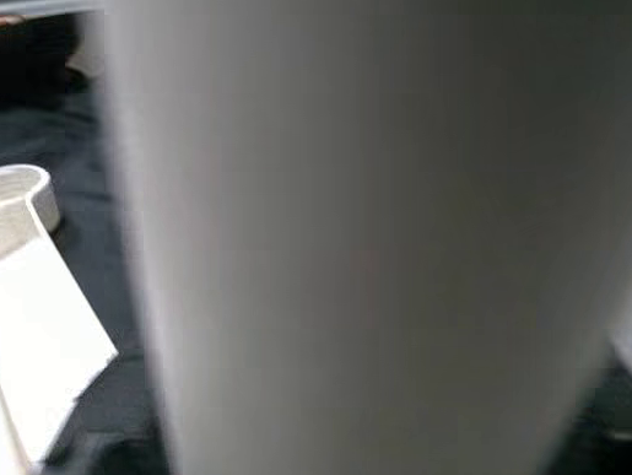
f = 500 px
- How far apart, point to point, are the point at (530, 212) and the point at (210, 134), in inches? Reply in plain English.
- The distance separating the point at (530, 212) and the point at (210, 134) is roughly 1.2 in.
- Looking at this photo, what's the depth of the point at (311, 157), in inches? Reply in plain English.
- The depth of the point at (311, 157) is 1.8 in.
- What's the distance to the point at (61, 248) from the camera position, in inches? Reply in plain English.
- The photo places the point at (61, 248) at a depth of 11.9 in.
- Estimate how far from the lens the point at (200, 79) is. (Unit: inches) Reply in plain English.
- Along the camera's viewing axis, the point at (200, 79) is 1.8 in out.
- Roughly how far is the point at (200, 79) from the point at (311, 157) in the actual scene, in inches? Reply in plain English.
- Straight-line distance, the point at (200, 79) to the point at (311, 157): 0.5 in.
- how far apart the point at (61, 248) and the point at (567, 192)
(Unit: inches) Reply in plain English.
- As the crow flies, the point at (61, 248) to the point at (567, 192) is 12.4 in.
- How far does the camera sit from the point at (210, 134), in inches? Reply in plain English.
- The point at (210, 134) sits 1.9 in from the camera.
